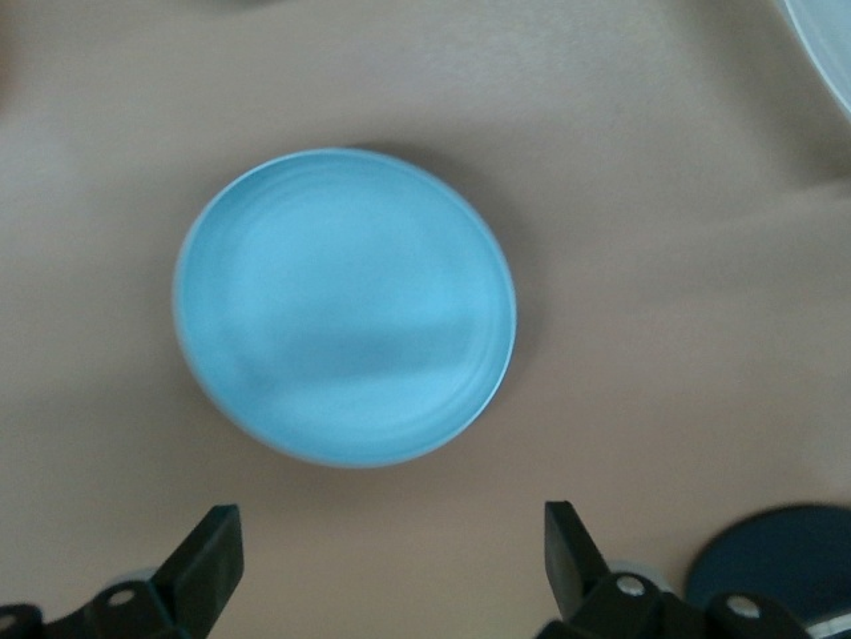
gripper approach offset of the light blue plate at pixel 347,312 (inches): 6.7
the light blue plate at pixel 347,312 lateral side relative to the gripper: left
